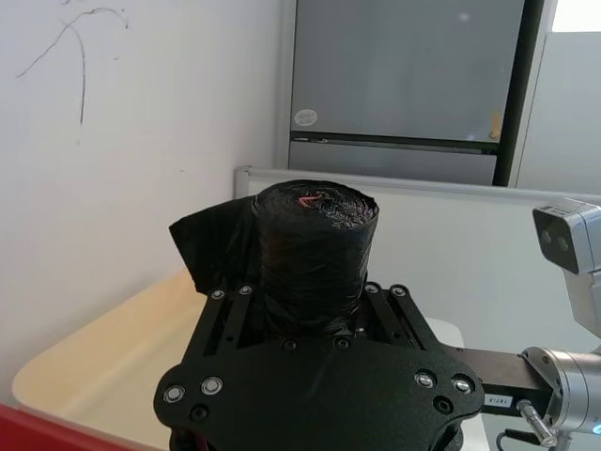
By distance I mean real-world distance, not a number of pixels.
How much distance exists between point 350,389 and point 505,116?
117.9 cm

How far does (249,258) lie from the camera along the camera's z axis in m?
0.17

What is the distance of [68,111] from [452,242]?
74.7 centimetres

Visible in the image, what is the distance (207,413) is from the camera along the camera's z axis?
0.341 ft

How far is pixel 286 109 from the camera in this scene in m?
1.18

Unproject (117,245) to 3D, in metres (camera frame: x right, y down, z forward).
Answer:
(-0.276, 0.028, 0.560)

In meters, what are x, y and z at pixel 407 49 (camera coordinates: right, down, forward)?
(0.317, -0.524, 1.084)

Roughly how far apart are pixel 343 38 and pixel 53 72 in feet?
2.97

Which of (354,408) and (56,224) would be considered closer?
(354,408)

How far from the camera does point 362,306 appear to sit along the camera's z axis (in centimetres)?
15.4

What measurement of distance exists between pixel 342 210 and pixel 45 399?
0.42 metres

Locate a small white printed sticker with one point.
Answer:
(499, 401)

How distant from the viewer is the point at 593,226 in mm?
237

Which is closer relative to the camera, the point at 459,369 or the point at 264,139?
the point at 459,369

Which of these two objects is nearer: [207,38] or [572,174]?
[207,38]

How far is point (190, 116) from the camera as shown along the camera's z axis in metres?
0.70

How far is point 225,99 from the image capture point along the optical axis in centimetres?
82.9

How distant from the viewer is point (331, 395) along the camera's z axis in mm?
107
